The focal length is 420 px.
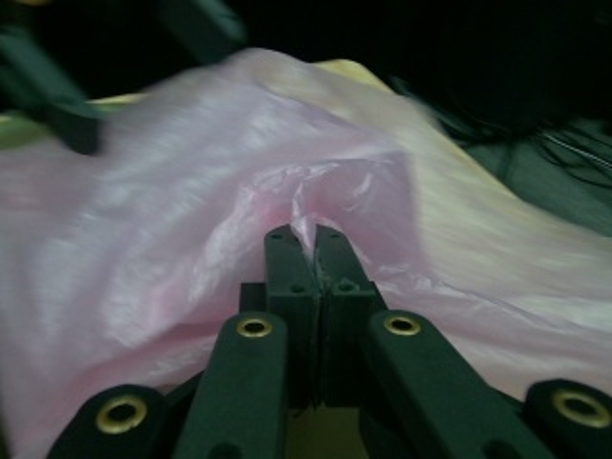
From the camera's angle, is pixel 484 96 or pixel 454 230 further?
pixel 484 96

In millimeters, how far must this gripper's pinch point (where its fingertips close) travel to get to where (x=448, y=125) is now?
1745

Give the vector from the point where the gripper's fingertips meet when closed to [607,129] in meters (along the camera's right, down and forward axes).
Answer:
(1.327, -0.452, 1.849)

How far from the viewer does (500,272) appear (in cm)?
43.8

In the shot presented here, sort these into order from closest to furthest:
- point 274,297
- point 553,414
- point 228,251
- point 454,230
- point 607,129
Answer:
point 553,414 → point 274,297 → point 228,251 → point 454,230 → point 607,129

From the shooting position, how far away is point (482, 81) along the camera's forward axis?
5.050ft

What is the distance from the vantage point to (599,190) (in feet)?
5.456

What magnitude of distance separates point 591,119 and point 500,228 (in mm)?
1922

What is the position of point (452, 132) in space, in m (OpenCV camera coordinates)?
(0.580, -0.387, 1.723)

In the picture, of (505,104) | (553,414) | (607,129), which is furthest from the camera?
(607,129)

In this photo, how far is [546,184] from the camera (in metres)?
1.632

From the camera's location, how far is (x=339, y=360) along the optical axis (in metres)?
0.081

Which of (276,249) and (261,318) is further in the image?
(276,249)

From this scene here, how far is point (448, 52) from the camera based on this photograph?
1.518 metres

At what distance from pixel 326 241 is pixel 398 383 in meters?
0.050

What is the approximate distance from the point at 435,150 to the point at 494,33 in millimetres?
1108

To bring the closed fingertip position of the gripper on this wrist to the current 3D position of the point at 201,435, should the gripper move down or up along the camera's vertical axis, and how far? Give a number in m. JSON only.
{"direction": "down", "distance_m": 0.018}

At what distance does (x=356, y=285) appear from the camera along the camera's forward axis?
82 millimetres

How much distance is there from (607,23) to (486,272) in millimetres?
1407

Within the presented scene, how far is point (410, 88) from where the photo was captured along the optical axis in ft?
5.519

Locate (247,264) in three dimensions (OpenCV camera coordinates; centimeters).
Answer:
(-1.8, 1.1, 12.7)

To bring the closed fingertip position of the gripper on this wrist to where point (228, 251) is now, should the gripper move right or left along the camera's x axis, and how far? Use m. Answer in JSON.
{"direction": "left", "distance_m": 0.022}

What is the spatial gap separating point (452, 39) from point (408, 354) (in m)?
1.641

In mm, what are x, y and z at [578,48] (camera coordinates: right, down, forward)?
(876, -585, 1425)

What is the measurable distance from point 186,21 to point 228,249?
4.18 inches

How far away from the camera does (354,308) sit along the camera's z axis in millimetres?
79

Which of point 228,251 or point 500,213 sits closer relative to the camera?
point 228,251
